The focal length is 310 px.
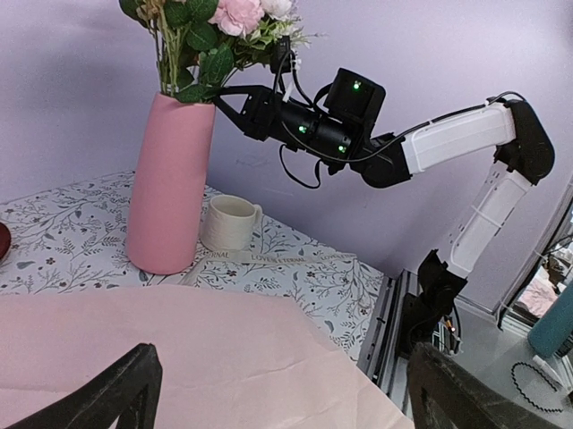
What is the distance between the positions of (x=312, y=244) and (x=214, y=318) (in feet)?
1.134

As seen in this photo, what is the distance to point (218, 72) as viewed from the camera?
13.07 inches

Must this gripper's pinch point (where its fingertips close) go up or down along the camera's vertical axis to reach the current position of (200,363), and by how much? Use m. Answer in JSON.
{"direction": "down", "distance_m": 0.138}

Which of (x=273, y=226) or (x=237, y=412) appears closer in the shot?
(x=237, y=412)

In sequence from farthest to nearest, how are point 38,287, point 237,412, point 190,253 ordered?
point 190,253
point 38,287
point 237,412

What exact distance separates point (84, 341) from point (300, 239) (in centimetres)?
50.9

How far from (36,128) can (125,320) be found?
43.8cm

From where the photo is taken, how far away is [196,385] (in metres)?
0.308

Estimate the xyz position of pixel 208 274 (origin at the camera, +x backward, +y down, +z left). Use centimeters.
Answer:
(-49.9, 10.9, 12.8)

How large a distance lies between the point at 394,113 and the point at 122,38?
0.641 m

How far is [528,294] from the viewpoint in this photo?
689 mm

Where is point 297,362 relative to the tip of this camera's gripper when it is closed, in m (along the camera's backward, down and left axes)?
(-0.288, 0.155, -0.019)

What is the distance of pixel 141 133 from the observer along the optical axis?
0.745 meters

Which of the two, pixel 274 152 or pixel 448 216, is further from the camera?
pixel 274 152

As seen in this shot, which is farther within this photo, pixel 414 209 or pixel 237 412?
pixel 414 209

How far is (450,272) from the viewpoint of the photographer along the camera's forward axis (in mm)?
434

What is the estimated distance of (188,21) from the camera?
289 mm

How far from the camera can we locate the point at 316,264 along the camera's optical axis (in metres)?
0.631

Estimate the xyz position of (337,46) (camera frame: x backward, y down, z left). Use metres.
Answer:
(-0.642, -0.389, -0.128)

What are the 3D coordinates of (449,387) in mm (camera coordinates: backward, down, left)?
(-65, 48, -45)

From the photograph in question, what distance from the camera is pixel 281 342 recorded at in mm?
408

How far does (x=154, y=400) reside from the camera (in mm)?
86

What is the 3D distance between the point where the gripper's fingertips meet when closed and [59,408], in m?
0.071

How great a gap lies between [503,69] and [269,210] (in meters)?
0.701

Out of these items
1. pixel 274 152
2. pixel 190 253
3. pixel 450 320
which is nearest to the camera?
pixel 190 253

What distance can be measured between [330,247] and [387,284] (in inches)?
6.40

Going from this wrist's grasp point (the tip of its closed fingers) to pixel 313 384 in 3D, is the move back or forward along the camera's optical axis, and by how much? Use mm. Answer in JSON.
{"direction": "forward", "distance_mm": 257}
